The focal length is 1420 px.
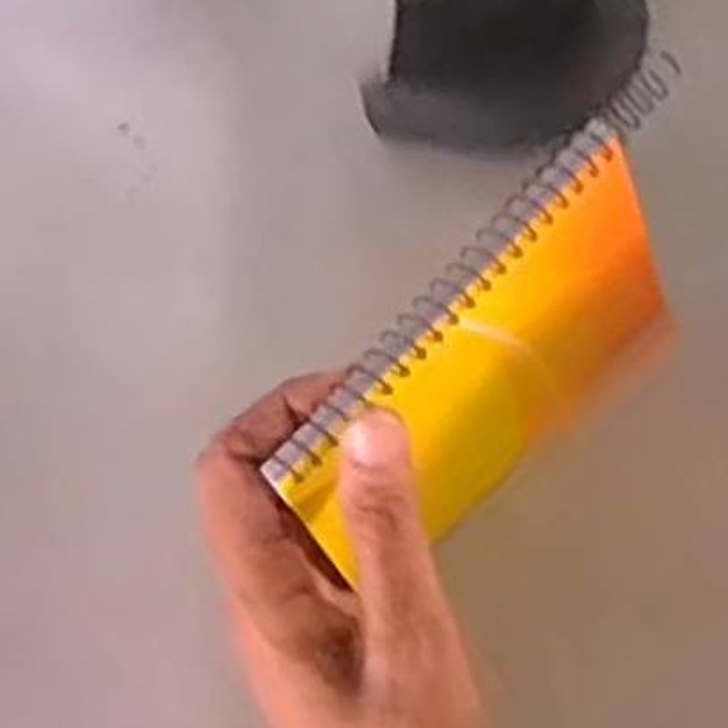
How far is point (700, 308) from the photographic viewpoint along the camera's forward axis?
438 millimetres

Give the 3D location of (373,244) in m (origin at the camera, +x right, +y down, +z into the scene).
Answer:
(0.003, -0.038, 0.451)

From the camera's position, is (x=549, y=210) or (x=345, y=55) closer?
(x=549, y=210)

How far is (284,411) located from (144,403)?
9.2cm

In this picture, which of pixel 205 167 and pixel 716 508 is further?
pixel 205 167

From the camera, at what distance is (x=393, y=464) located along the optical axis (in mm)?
349

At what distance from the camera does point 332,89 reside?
1.558 ft

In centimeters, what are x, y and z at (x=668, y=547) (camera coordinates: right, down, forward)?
(9.2, 5.6, 42.2)

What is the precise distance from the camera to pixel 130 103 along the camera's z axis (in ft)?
1.594

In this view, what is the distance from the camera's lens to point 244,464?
363 mm

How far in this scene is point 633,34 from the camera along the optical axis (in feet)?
1.460

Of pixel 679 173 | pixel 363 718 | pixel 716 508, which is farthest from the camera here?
pixel 679 173

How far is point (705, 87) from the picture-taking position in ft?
1.561

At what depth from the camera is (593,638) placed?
1.382 feet

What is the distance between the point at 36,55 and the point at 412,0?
5.22 inches

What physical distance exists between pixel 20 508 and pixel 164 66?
15.8 centimetres

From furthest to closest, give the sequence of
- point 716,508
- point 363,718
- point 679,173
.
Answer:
point 679,173 > point 716,508 > point 363,718

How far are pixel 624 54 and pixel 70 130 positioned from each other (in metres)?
0.187

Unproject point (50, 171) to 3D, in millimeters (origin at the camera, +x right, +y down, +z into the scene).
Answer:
(-103, -64, 481)

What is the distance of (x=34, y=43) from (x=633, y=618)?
280mm

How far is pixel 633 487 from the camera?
426 mm
